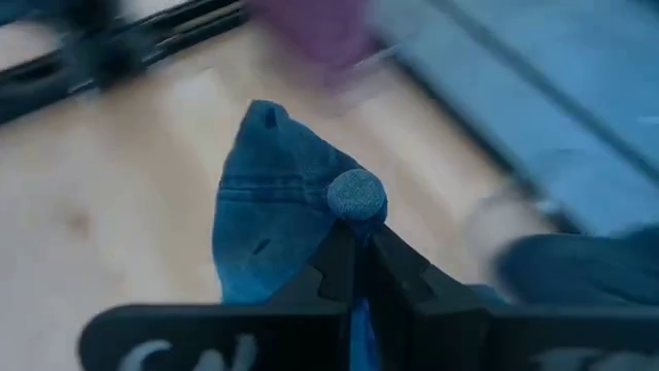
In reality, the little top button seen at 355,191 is 1.8 centimetres wide.
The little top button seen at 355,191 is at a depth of 10.3 centimetres.
